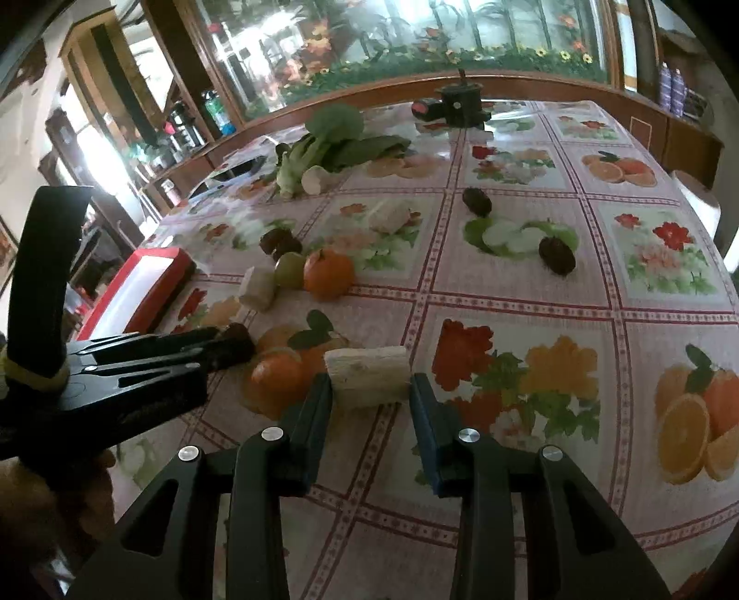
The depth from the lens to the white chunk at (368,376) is 0.116 m.
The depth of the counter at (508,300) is 0.149 m.
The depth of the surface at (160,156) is 1.256 m.
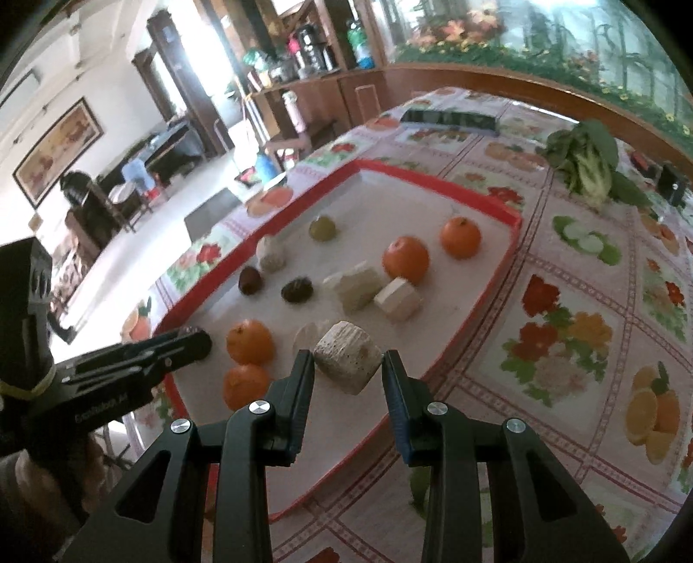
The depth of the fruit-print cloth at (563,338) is 0.140 m.
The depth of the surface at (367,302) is 0.200 m.
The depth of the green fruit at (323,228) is 0.243 m.
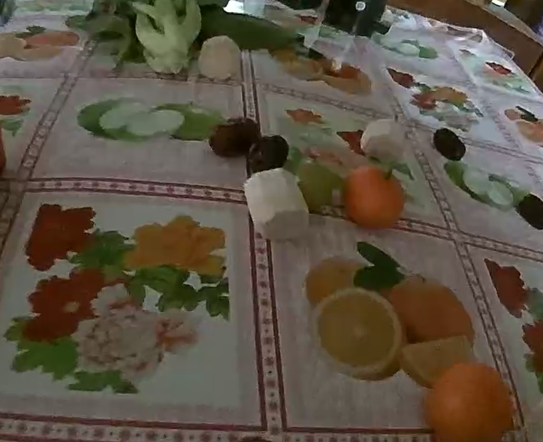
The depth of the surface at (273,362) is 0.171 m.
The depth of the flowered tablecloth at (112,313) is 0.169 m.
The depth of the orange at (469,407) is 0.154 m.
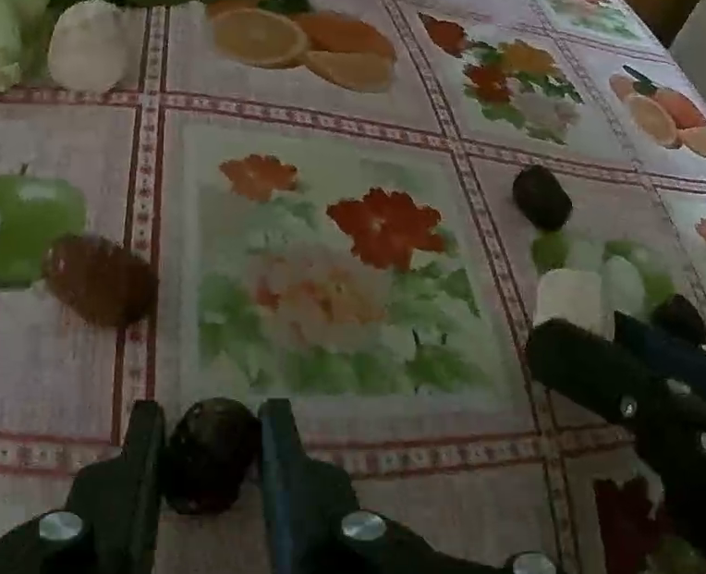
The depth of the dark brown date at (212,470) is 0.109 m.
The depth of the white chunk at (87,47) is 0.157 m.
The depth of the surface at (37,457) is 0.109 m.
